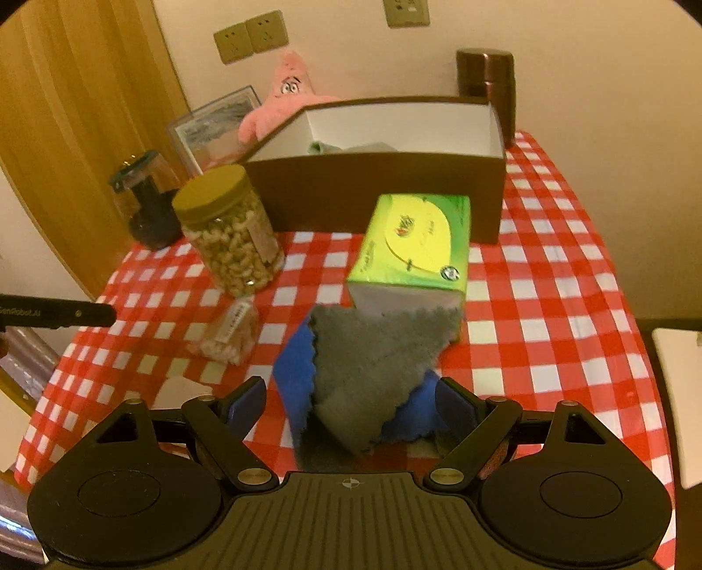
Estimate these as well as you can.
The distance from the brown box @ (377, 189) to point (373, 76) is 41.0 cm.
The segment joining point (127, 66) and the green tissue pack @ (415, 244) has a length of 71.5 cm.
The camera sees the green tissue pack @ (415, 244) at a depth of 27.3 cm.
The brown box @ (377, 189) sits 36.4 cm from the camera.
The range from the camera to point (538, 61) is 46.0 cm.
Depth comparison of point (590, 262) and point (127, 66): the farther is point (127, 66).
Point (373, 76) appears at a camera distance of 57.8 cm.
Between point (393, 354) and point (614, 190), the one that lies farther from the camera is point (614, 190).
